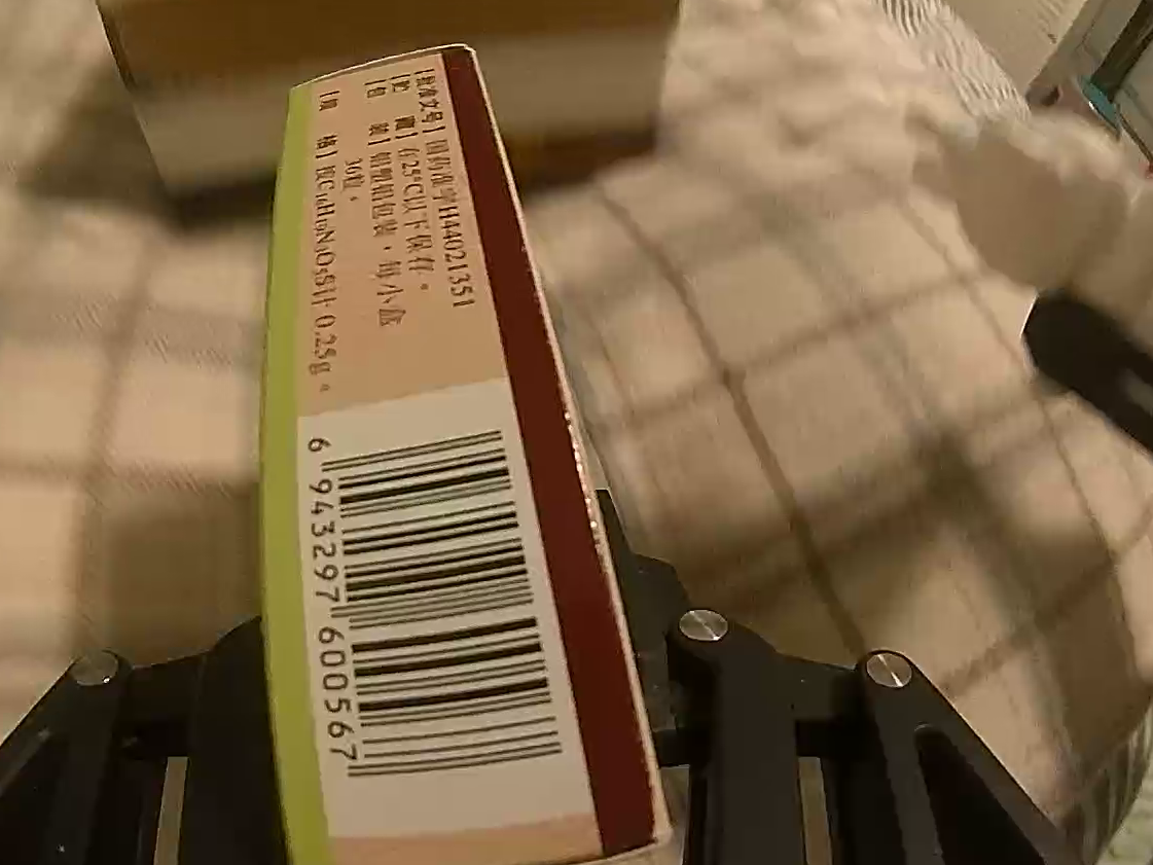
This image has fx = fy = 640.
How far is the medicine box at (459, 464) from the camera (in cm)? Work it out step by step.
Real span ~ 3.7 cm
Edge pixels: (260, 501), (579, 443)
Span in pixels = sqrt((579 - 260)**2 + (501 - 443)**2) = 324 px
Depth = focal length * real span / span in pixels = 640 * 3.7 / 324 = 7.3 cm
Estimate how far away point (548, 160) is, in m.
0.266
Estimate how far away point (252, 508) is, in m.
0.159
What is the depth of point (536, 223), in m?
0.252
